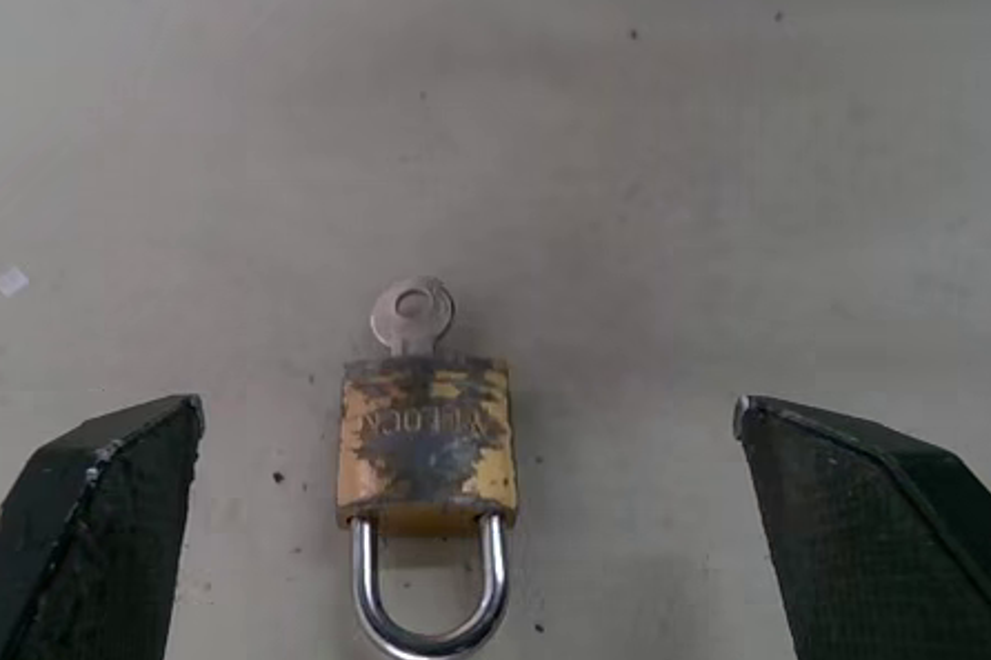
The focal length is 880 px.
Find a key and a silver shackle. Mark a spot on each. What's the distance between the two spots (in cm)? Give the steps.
Key: at (412, 310), depth ~ 13.6 cm
Silver shackle: at (429, 601), depth ~ 11.2 cm
Offset across the image ~ 3.9 cm
Depth offset = 13.6 - 11.2 = 2.4 cm
Straight-line distance = sqrt(offset across the image**2 + depth offset**2) = sqrt(3.9**2 + 2.4**2) = 4.6 cm
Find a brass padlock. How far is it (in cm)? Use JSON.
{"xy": [429, 450], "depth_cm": 11.5}
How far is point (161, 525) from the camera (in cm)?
9.0
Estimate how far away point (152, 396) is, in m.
0.130
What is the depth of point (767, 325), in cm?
13.3
